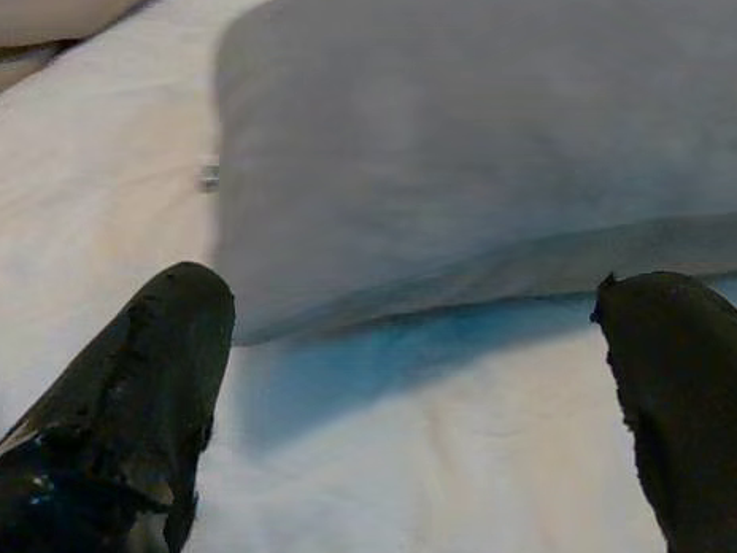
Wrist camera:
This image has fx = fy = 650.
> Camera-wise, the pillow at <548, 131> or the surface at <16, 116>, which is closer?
The pillow at <548, 131>.
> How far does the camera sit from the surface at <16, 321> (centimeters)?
34.6 cm.
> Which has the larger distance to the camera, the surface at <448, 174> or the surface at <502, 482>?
The surface at <502, 482>.
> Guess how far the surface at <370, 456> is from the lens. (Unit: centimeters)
29.5 cm.
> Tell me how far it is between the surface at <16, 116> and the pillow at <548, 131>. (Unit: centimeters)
41.0 cm.
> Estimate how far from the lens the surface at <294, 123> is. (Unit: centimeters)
26.0 cm.
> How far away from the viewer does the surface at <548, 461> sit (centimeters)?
29.0 cm.
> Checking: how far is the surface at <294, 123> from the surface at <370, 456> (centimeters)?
15.2 cm.
